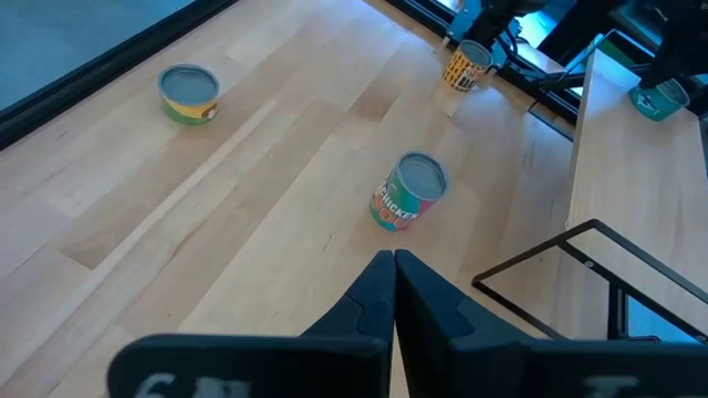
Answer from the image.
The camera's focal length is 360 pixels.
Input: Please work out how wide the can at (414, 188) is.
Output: Approx. 5.8cm.
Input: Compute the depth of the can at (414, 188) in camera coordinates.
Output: Approx. 39.3cm.
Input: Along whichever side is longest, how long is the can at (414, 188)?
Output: Approx. 10.0cm.
